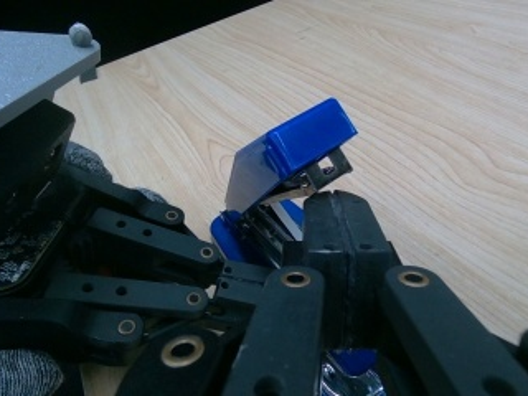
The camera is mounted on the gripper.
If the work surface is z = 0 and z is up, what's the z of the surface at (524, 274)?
0 centimeters
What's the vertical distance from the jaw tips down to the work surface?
7 centimeters
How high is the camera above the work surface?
16 centimeters
